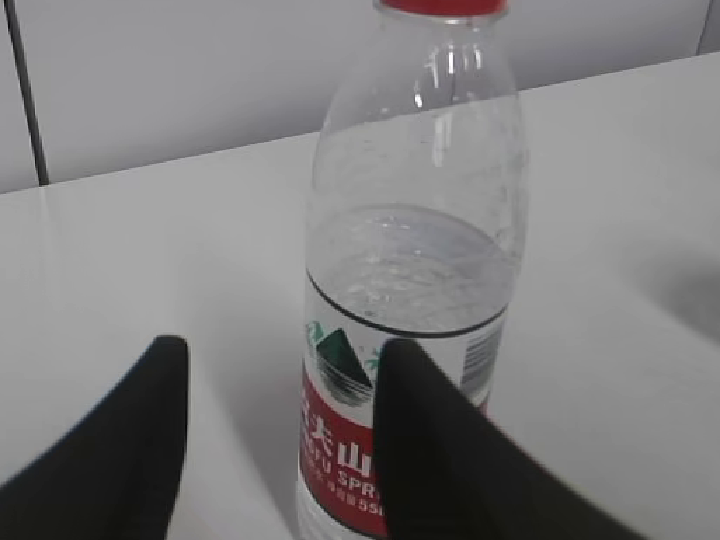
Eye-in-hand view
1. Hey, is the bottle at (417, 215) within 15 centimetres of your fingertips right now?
Yes.
